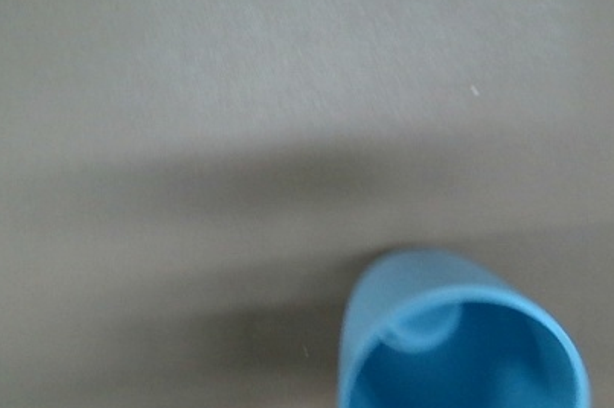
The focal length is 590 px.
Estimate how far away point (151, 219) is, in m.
0.272
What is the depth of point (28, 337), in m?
0.282
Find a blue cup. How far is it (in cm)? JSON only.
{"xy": [450, 352], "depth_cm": 28.4}
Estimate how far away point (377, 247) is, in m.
0.279
